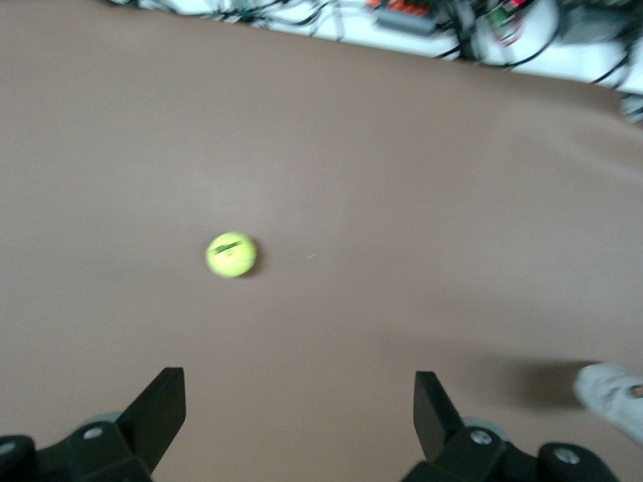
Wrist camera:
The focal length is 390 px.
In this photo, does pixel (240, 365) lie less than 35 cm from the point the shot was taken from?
no
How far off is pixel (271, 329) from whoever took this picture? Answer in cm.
about 63.9 cm
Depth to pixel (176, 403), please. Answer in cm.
about 14.4 cm
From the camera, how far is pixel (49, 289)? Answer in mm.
about 679 mm
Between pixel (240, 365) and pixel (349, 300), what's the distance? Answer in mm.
about 210 mm
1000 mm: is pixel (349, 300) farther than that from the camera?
no
